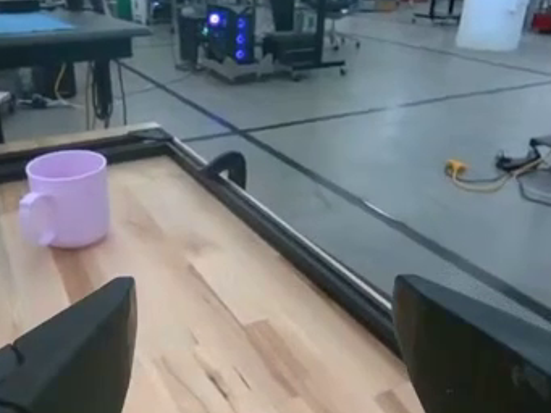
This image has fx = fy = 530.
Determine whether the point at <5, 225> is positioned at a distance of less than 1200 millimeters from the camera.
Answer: yes
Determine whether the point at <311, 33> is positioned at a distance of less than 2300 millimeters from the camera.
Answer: no
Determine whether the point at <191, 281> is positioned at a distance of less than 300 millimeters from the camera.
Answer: no
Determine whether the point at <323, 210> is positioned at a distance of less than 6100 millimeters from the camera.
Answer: yes
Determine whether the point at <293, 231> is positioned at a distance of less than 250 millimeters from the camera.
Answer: no
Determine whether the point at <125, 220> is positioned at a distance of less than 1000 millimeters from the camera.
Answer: yes
